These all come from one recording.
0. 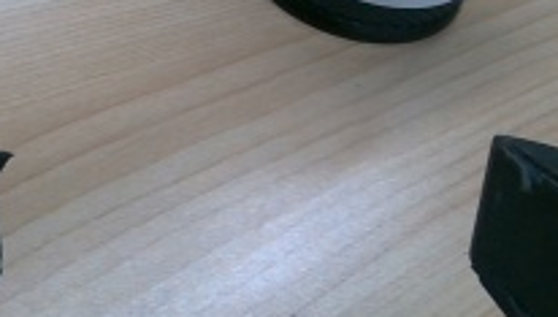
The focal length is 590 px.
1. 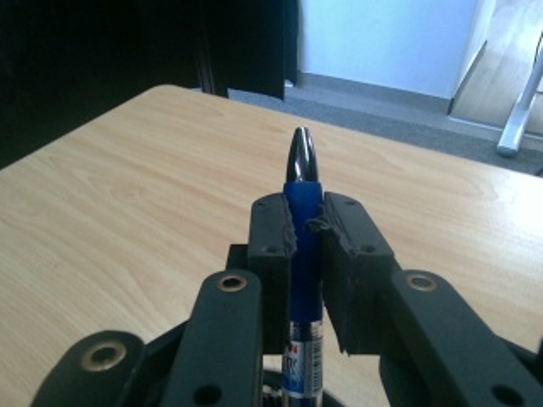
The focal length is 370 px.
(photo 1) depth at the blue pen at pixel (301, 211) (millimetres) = 106
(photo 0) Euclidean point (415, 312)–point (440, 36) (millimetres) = 110
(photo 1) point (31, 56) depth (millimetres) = 993
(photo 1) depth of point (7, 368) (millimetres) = 232
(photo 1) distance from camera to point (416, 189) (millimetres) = 336
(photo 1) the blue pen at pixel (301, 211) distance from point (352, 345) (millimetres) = 40
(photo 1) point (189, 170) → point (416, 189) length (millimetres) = 223
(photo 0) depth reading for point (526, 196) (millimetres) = 89
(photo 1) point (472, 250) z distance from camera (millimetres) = 279
